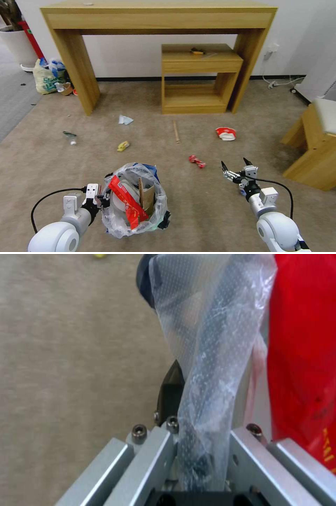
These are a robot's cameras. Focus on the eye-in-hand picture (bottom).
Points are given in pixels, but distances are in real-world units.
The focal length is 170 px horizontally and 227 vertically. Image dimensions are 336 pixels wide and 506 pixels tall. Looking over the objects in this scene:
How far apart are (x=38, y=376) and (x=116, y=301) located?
0.751 ft

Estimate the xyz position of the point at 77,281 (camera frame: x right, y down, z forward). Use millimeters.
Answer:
(-246, -205, 461)

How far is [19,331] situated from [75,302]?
0.442 ft

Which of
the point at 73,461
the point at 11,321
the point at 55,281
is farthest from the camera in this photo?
the point at 55,281

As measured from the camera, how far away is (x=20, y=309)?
16.31 inches

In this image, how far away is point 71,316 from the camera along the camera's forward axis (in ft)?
1.389

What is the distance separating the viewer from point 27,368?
1.221ft

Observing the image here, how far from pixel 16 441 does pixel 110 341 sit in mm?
238

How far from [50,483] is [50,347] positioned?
8.78 inches

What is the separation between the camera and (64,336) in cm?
40.6

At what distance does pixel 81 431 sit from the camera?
0.345m

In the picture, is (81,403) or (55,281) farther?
(55,281)

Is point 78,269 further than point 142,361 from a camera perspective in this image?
Yes

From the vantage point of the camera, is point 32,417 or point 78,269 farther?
point 78,269

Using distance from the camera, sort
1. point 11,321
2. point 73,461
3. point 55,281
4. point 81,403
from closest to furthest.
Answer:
point 73,461 → point 81,403 → point 11,321 → point 55,281

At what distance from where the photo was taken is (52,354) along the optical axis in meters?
0.388

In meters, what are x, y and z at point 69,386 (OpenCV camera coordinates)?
(-0.214, 0.008, 0.371)

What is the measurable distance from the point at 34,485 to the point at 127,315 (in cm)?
33.5

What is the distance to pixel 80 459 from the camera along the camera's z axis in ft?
1.081

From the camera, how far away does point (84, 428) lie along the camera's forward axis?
0.347 metres

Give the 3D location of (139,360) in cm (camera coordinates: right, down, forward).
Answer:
(-6.6, -3.8, 41.0)

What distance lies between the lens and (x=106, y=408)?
365 millimetres

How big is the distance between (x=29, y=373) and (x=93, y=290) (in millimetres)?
218
